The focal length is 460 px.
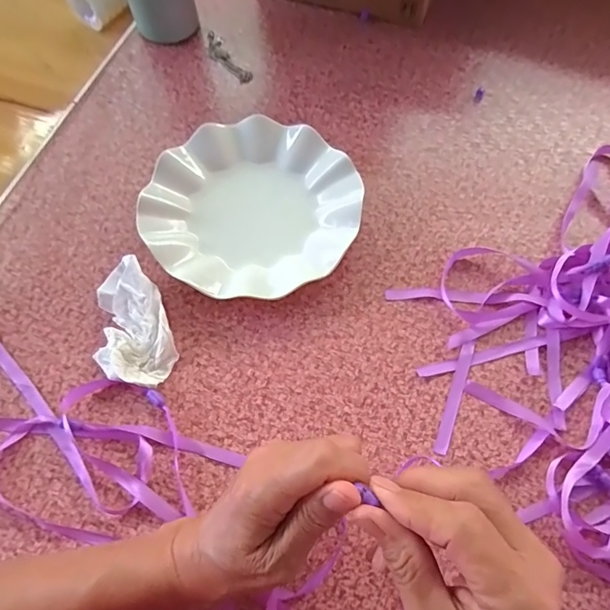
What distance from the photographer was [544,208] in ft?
1.409

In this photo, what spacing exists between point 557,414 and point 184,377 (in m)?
0.292

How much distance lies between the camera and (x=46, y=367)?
373 millimetres

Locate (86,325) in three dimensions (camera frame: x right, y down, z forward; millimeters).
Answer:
(-178, 19, 389)

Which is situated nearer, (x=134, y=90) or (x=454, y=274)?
(x=454, y=274)

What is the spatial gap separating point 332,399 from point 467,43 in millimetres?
429

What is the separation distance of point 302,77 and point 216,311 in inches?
10.93

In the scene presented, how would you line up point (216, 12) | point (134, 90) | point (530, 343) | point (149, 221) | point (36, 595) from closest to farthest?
1. point (36, 595)
2. point (530, 343)
3. point (149, 221)
4. point (134, 90)
5. point (216, 12)

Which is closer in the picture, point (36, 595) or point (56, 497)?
point (36, 595)

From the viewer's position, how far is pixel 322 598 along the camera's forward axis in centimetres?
29.1

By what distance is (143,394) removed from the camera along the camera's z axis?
14.26 inches

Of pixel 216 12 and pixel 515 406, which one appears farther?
pixel 216 12

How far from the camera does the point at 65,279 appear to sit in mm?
409

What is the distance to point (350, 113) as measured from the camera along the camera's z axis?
0.486m

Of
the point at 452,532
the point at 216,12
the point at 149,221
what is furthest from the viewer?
the point at 216,12

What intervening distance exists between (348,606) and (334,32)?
21.83 inches

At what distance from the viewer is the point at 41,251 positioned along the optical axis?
1.376 ft

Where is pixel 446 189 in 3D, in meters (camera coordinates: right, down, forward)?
(0.136, -0.107, 0.442)

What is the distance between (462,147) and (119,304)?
352mm

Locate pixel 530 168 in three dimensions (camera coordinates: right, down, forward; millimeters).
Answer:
(221, -132, 452)

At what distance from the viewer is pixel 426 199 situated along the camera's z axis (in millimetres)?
438

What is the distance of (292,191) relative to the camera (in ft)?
1.428

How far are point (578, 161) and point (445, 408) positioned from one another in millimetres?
293
